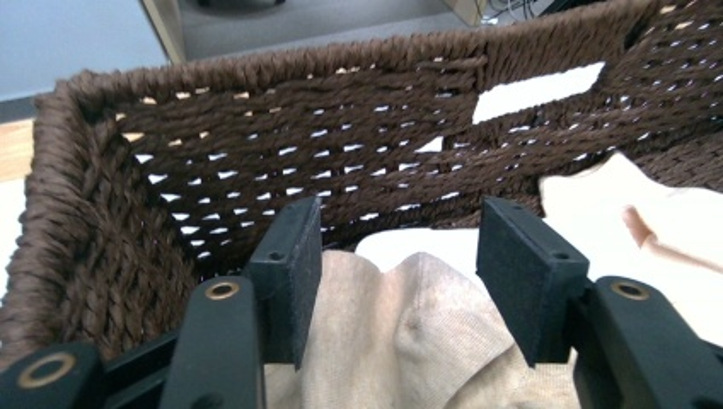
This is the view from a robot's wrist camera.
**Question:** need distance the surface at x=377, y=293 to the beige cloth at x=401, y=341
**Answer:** Around 0.028 m.

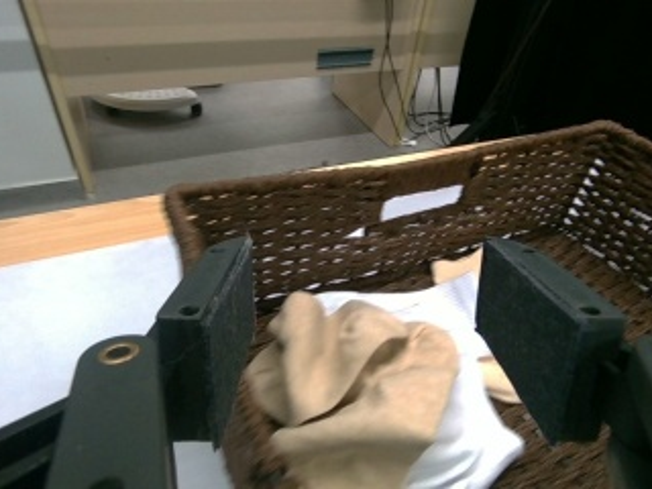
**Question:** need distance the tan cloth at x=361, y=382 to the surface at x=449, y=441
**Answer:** Around 0.056 m.

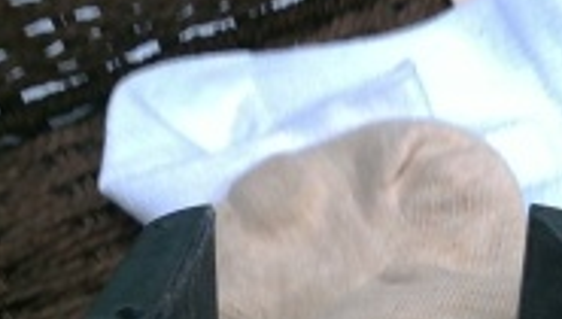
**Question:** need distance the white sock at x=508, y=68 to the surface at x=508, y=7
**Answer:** Around 0.020 m.

